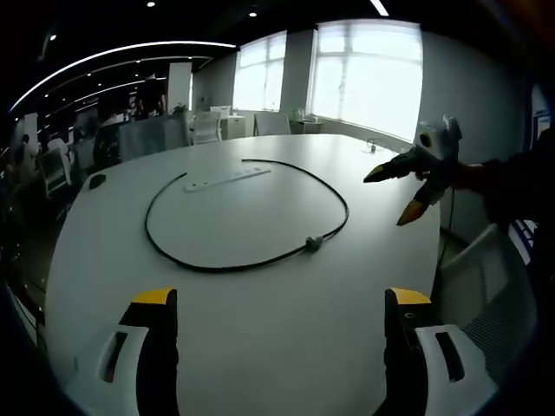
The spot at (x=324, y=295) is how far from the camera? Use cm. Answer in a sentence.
Judging by eye, the spot at (x=324, y=295) is 23.4 centimetres from the camera.
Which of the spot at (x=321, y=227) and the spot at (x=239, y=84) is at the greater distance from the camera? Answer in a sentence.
Of the spot at (x=321, y=227) and the spot at (x=239, y=84), the more distant from the viewpoint is the spot at (x=239, y=84).
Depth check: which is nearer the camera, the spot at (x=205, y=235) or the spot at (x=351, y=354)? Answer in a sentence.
Of the spot at (x=205, y=235) and the spot at (x=351, y=354), the lower depth value goes to the spot at (x=351, y=354).
